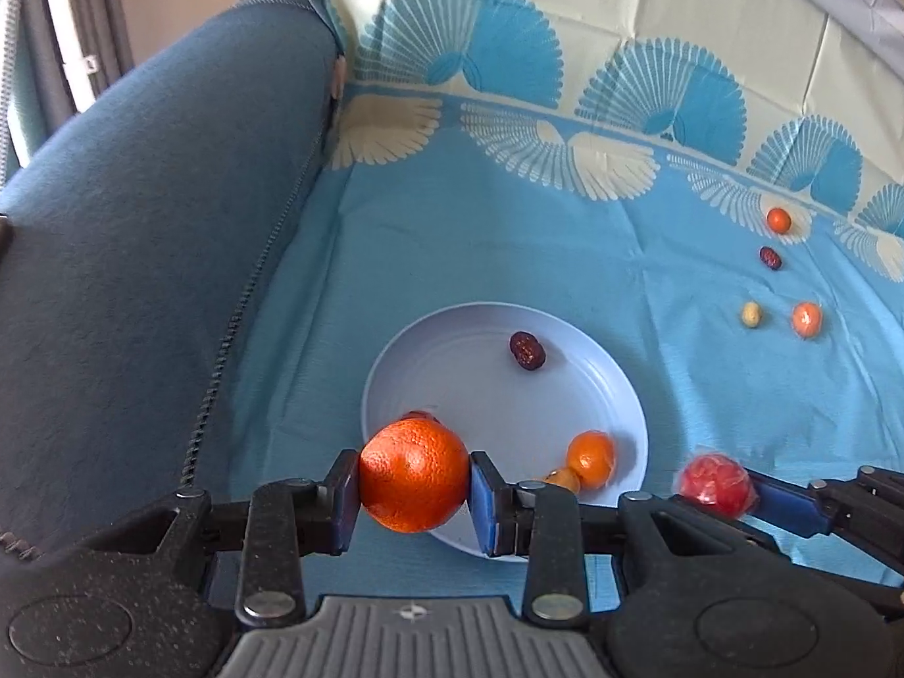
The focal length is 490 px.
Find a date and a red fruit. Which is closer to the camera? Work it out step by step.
Date: pixel (527, 350), depth ≈ 35.6 cm
Red fruit: pixel (714, 484), depth ≈ 15.6 cm
Depths: 15.6 < 35.6
Closer to the camera: red fruit
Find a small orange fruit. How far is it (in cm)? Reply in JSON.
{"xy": [591, 459], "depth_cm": 29.6}
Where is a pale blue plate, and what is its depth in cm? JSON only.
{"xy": [431, 359], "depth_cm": 35.7}
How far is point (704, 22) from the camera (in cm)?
46.3
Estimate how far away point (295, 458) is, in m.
0.297
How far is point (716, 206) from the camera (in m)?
0.546
